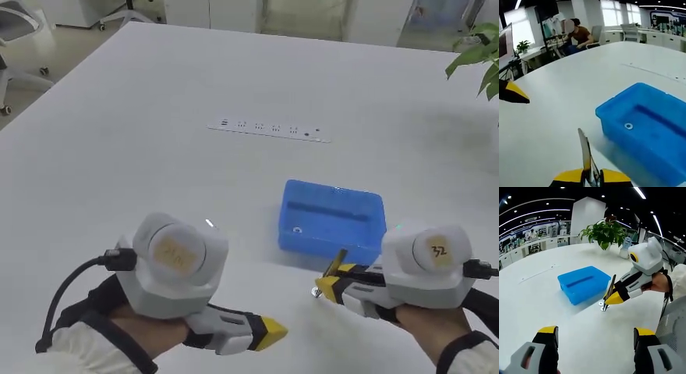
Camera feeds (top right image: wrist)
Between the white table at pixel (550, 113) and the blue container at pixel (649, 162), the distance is 24 cm.
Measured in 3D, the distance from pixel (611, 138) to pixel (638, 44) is 86 cm.
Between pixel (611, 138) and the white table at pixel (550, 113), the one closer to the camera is pixel (611, 138).
